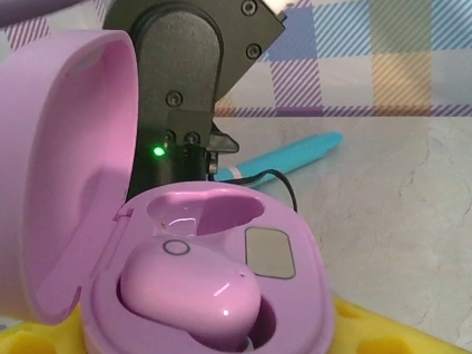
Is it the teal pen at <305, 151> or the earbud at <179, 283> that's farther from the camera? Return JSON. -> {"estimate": "teal pen"}
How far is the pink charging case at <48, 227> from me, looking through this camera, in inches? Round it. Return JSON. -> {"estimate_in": 3}
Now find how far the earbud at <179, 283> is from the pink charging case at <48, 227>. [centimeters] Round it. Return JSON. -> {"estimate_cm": 3}
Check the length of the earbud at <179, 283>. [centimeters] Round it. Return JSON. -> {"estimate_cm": 2}
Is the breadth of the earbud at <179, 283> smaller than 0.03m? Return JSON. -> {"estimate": true}
